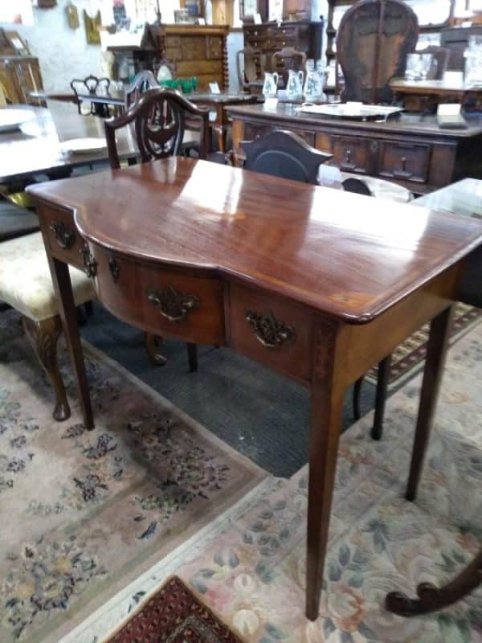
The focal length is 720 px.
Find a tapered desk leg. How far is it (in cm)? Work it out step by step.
Pixel: (323, 462)
Opposite edges: (311, 619), (332, 332)
Size in pixels = √((332 − 311)² + (619 − 332)²) = 288 px
Physical size ≈ 62.1 cm
Depth = focal length × physical size ÷ size in pixels = 720 × 62.1 ÷ 288 = 155.2 cm
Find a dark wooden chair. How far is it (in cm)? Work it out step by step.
Pixel: (306, 170)
Opposite edges: (279, 129), (381, 433)
Size in pixels = √((381 − 279)² + (433 − 129)²) = 321 px
Physical size ≈ 97.8 cm
Depth = focal length × physical size ÷ size in pixels = 720 × 97.8 ÷ 321 = 219.4 cm
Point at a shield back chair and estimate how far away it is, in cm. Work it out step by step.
Pixel: (160, 143)
Opposite edges: (157, 88), (165, 362)
Size in pixels = √((165 − 157)² + (362 − 88)²) = 274 px
Physical size ≈ 91.9 cm
Depth = focal length × physical size ÷ size in pixels = 720 × 91.9 ÷ 274 = 241.5 cm
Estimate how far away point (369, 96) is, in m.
3.365
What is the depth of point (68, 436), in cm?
228.6
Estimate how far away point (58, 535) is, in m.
1.961
